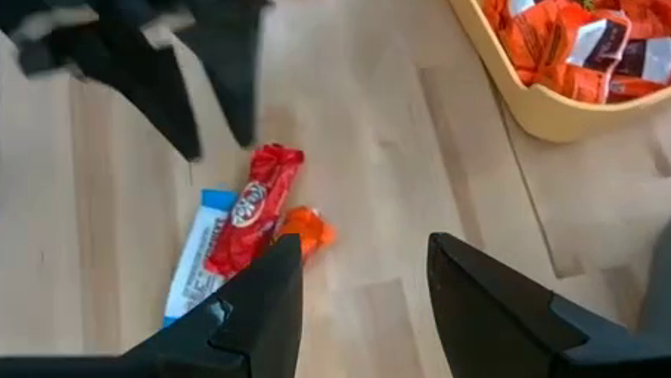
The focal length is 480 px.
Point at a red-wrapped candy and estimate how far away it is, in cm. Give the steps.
Location: (244, 238)
Opposite edges: (236, 202), (276, 220)
Apparent size = √((276 − 236)² + (220 − 202)²) = 44 px
Physical size ≈ 2.7 cm
Distance = focal length × physical size / apparent size = 480 × 2.7 / 44 = 29.5 cm
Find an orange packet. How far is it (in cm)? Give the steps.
Location: (592, 33)
Opposite edges: (551, 40), (617, 63)
Apparent size = √((617 − 551)² + (63 − 40)²) = 70 px
Physical size ≈ 4.0 cm
Distance = focal length × physical size / apparent size = 480 × 4.0 / 70 = 27.4 cm
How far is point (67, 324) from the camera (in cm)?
30.7
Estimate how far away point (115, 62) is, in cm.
25.2
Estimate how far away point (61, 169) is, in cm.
34.2
